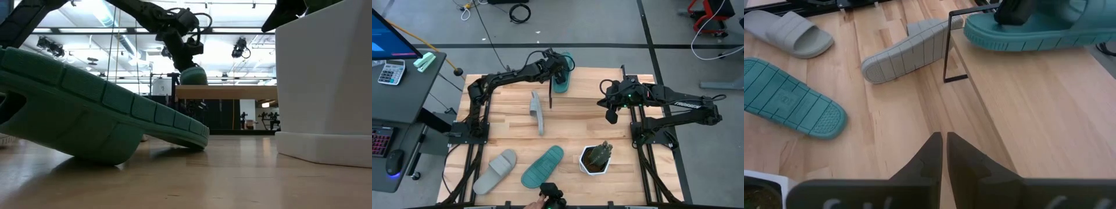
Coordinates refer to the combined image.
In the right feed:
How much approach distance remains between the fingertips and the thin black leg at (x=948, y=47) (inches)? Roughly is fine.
11

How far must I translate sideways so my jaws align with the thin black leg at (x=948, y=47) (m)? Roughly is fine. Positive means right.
0.03

